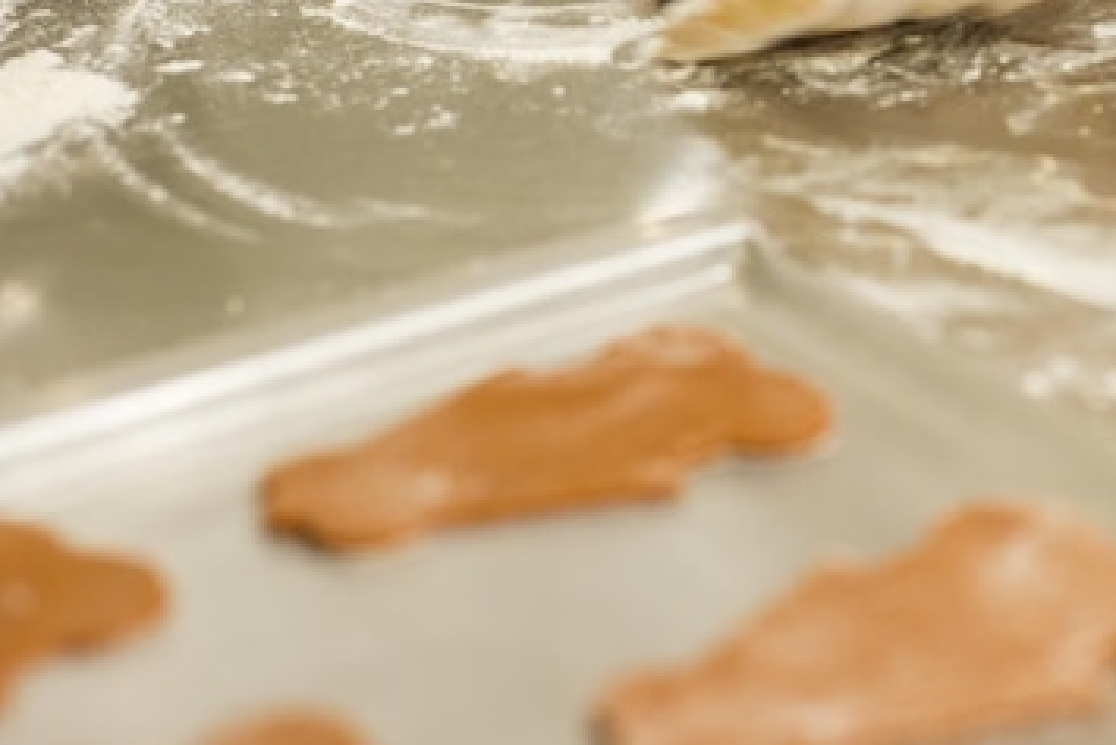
how long is the gingerbread cookie shape at 551,438 actually, not in the image
Use m. No need to be exact.
0.11 m.
What distance separates the gingerbread cookie shape at 551,438 from the camera (m)? No need to be exact.
0.70 m.
